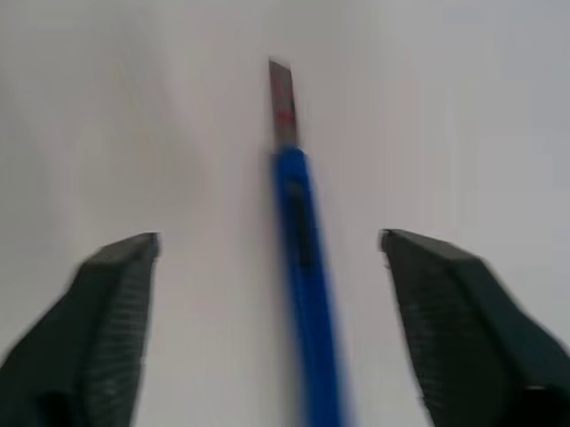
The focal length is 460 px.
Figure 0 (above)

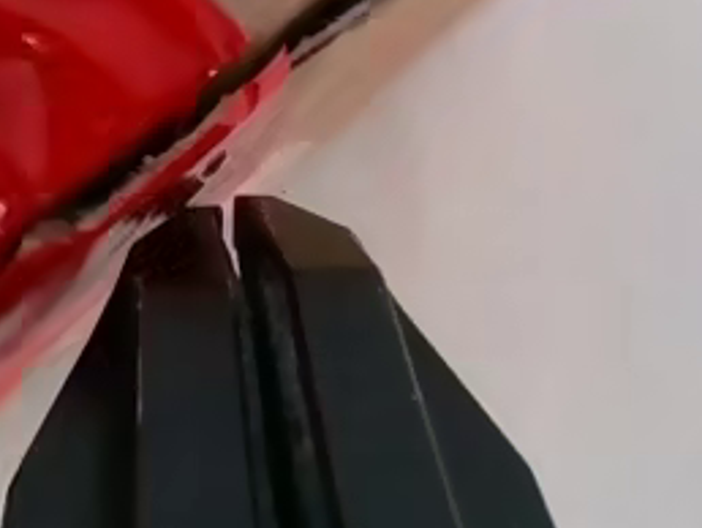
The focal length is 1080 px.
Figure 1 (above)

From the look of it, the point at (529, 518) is 6.7 centimetres from the camera.
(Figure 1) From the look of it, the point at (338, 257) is 7.5 centimetres from the camera.
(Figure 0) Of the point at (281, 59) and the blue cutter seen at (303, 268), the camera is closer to the blue cutter seen at (303, 268).
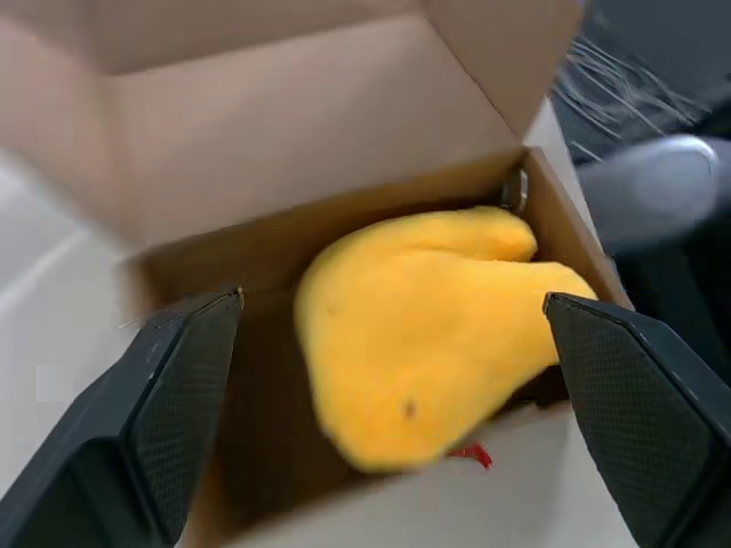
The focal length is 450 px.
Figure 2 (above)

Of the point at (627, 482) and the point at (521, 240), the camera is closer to the point at (627, 482).
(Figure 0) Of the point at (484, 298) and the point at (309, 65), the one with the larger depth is the point at (309, 65).
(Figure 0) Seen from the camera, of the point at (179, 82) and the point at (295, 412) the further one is the point at (179, 82).
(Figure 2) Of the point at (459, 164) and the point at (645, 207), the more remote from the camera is the point at (645, 207).
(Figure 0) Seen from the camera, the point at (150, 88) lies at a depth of 17.4 centimetres.
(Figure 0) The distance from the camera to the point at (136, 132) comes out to 16.7 centimetres.
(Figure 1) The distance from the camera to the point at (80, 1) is 7.0 centimetres.
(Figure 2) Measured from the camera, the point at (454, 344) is 14.8 centimetres away.
